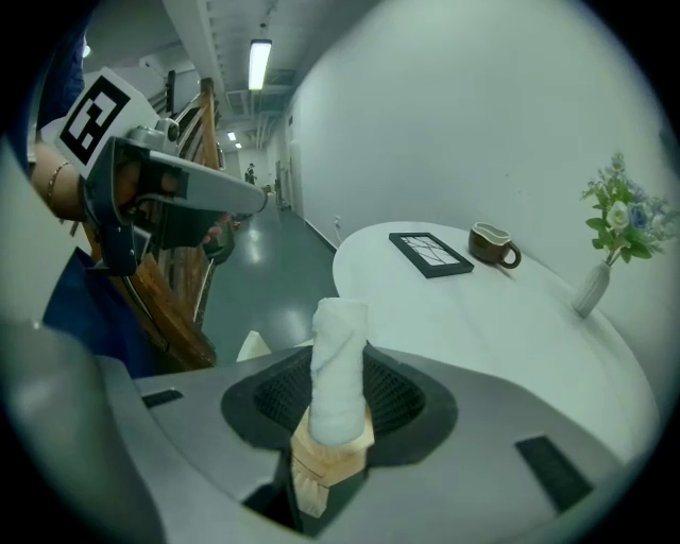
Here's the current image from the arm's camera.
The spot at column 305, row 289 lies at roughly 132.7 cm from the camera.
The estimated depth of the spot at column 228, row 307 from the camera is 108.4 cm.
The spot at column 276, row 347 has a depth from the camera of 88.0 cm.
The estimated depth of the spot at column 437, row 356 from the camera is 13.6 cm.
